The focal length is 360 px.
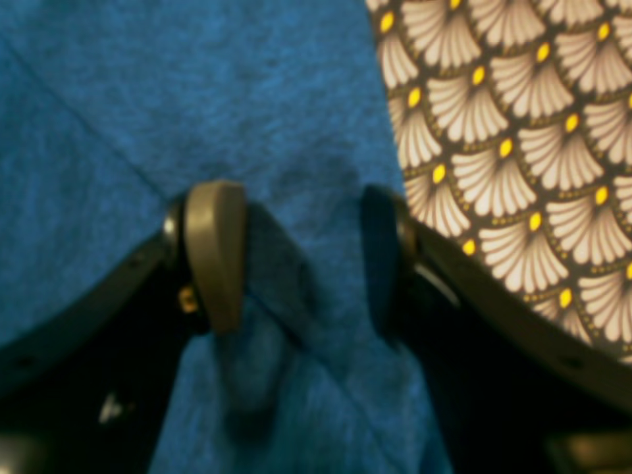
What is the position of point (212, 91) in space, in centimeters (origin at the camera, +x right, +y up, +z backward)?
(-3.6, 5.1, -12.4)

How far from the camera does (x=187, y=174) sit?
4.76 inches

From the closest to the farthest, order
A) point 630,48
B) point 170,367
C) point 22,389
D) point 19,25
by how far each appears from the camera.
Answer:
1. point 22,389
2. point 170,367
3. point 19,25
4. point 630,48

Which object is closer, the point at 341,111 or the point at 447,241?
the point at 447,241

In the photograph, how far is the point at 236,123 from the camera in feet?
0.407

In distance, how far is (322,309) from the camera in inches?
4.23

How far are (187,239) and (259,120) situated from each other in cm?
6.1

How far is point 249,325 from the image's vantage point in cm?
10.5

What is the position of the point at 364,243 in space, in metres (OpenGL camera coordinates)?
(0.015, -0.002, -0.113)

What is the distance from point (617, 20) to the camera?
0.142 metres

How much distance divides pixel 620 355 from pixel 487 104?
0.101 m

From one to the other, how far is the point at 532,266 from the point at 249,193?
4.03 inches

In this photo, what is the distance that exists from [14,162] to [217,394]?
102 millimetres

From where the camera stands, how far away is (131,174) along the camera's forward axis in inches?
4.69

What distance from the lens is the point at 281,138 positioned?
12.5 centimetres

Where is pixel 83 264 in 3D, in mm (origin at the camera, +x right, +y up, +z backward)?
(-76, -9, -115)

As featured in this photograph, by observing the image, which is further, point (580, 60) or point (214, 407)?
point (580, 60)

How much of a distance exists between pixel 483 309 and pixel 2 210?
0.144 meters

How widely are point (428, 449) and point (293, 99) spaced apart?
0.391 ft

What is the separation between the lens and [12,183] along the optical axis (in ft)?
0.377

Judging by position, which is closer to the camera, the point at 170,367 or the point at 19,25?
the point at 170,367

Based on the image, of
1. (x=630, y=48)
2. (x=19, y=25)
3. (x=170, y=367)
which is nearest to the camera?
(x=170, y=367)

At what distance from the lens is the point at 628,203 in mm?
136
